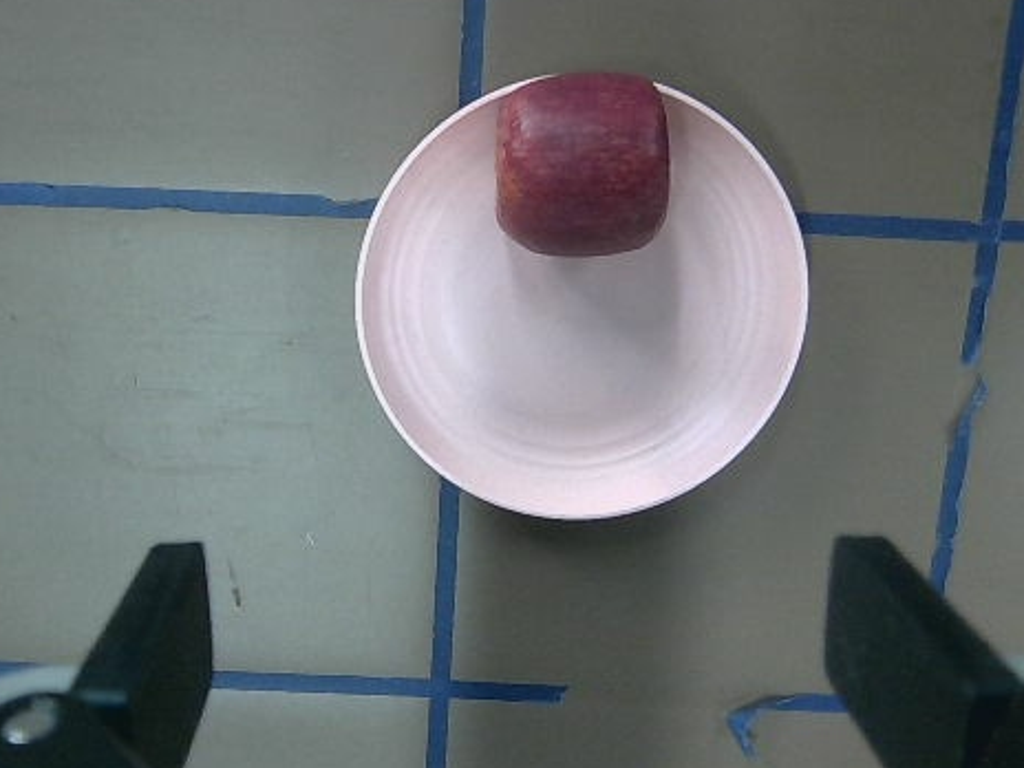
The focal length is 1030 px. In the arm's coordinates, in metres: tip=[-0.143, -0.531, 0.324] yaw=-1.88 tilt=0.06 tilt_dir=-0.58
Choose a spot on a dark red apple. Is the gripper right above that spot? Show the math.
Dark red apple: pixel (583, 137)
Going straight down, the gripper lands at: (472, 300)
Gap right in the picture ≈ 0.040 m
Gap up in the picture ≈ 0.071 m
Picture right, in the arm's axes = (cos(yaw), sin(yaw)) = (cos(-1.88), sin(-1.88)) = (-0.304, -0.953)
Picture up, in the arm's axes = (-sin(yaw), cos(yaw)) = (0.953, -0.304)
Move = gap right × picture right + gap up × picture up = 0.040 × (-0.304, -0.953) + 0.071 × (0.953, -0.304) = (0.056, -0.060) m
New position = tip + move = (-0.143, -0.531) + (0.056, -0.060) = (-0.087, -0.591) m
Distance to move = √(0.056² + (-0.060)²) = 0.082 m
Lined up (within 0.02 m)? 0.082 ≥ 0.02, so no
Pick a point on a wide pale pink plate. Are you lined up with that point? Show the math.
Wide pale pink plate: pixel (572, 387)
Going straight down, the gripper lands at: (472, 300)
Gap right in the picture ≈ 0.047 m
Gap up in the picture ≈ -0.041 m
Picture right, in the arm's axes = (cos(yaw), sin(yaw)) = (cos(-1.88), sin(-1.88)) = (-0.304, -0.953)
Picture up, in the arm's axes = (-sin(yaw), cos(yaw)) = (0.953, -0.304)
Move = gap right × picture right + gap up × picture up = 0.047 × (-0.304, -0.953) + (-0.041) × (0.953, -0.304) = (-0.053, -0.032) m
New position = tip + move = (-0.143, -0.531) + (-0.053, -0.032) = (-0.196, -0.563) m
Distance to move = √((-0.053)² + (-0.032)²) = 0.062 m
Lined up (within 0.02 m)? 0.062 ≥ 0.02, so no
